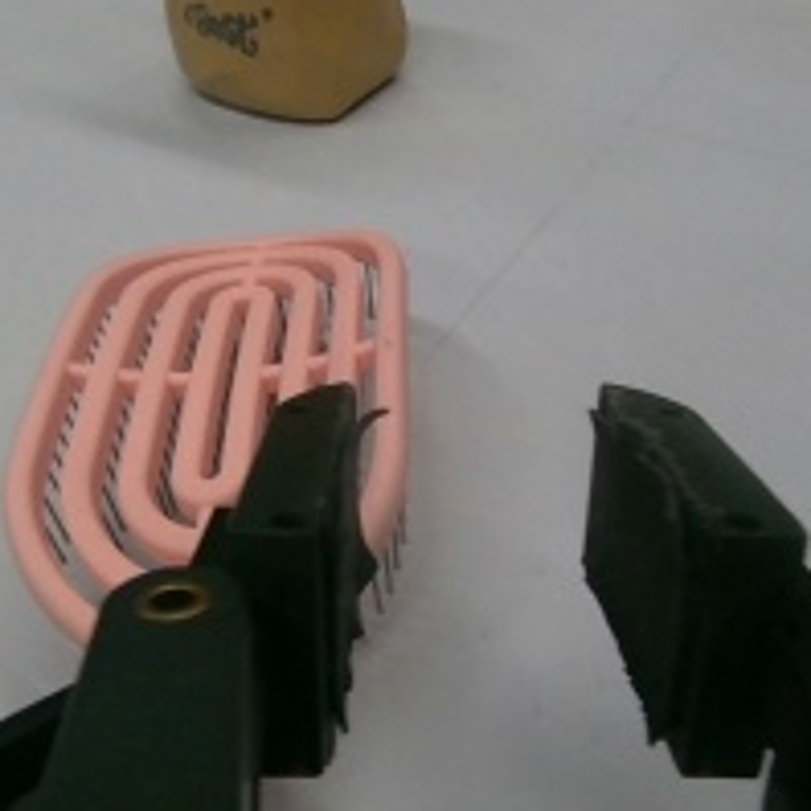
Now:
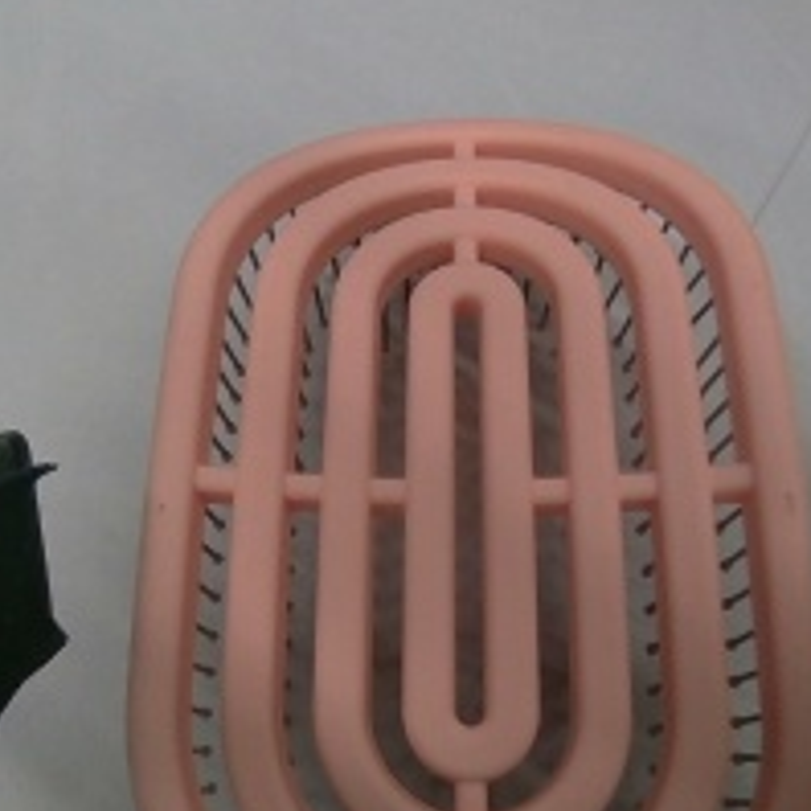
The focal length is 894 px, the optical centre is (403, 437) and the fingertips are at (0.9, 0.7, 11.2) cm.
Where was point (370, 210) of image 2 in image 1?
[197, 270]
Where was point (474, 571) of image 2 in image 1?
[227, 423]
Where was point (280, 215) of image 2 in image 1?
[141, 272]
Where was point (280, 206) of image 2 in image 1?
[141, 268]
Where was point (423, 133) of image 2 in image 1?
[238, 242]
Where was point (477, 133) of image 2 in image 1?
[271, 240]
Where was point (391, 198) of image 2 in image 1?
[211, 264]
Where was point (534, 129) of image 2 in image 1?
[306, 236]
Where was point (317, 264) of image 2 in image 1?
[160, 291]
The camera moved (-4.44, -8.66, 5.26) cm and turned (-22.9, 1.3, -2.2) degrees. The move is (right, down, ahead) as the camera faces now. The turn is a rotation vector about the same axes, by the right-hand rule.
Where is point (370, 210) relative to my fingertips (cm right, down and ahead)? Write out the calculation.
In image 1: (197, 270)
Lens distortion: small
Corrected for the turn = (197, 270) rotated by (22.9, -1.3, 2.2) degrees = (151, -167)
Disparity in y = -167 − 210 = -377 px
Pixels from centre = -167 − 437 = -604 px
Depth = (focal length × move down − pixels from centre × move ahead) ÷ disparity = (894 × (-8.66) − (-604) × 5.26) ÷ (-377) = (-7742.04 − (-3177.04)) ÷ (-377) = -4565 ÷ (-377) = 12.1 cm
Right of the camera = (x − centre x) × depth ÷ focal length = (370 − 403) × 12.1 ÷ 894 = -0.4 cm
Down from the camera = (y − centre y) × depth ÷ focal length = (210 − 437) × 12.1 ÷ 894 = -3.1 cm
From the fingertips = (right, down, depth) − fingertips = (-0.4, -3.1, 12.1) − (0.9, 0.7, 11.2) = (-1.3, -3.8, 0.9) cm
Between the fingers? no
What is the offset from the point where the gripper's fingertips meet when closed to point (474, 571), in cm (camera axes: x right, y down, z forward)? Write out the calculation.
In image 1: (227, 423)
Lens distortion: small
Corrected for the turn = (227, 423) rotated by (22.9, -1.3, 2.2) degrees = (196, 33)
Disparity in y = 33 − 571 = -538 px
Pixels from centre = 33 − 437 = -404 px
Depth = (focal length × move down − pixels from centre × move ahead) ÷ disparity = (894 × (-8.66) − (-404) × 5.26) ÷ (-538) = (-7742.04 − (-2125.04)) ÷ (-538) = -5617 ÷ (-538) = 10.4 cm
Right of the camera = (x − centre x) × depth ÷ focal length = (474 − 403) × 10.4 ÷ 894 = 0.8 cm
Down from the camera = (y − centre y) × depth ÷ focal length = (571 − 437) × 10.4 ÷ 894 = 1.6 cm
From the fingertips = (right, down, depth) − fingertips = (0.8, 1.6, 10.4) − (0.9, 0.7, 11.2) = (-0.1, 0.9, -0.8) cm
Between the fingers? yes
